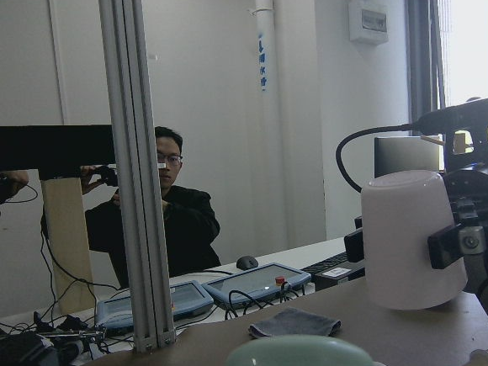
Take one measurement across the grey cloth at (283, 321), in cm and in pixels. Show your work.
True size ~ 15.4 cm
Edges: (253, 323), (338, 320)
Size in the image = sqrt((338 - 253)**2 + (323 - 320)**2) = 85 px
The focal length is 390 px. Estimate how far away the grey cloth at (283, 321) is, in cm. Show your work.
Distance = focal length * true size / size in the image = 390 * 15.4 / 85 = 70.7 cm
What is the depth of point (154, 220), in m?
0.656
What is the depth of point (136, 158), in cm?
63.2
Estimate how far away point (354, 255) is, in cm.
31.0
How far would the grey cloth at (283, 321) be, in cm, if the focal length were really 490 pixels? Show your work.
Distance = focal length * true size / size in the image = 490 * 15.4 / 85 = 88.8 cm
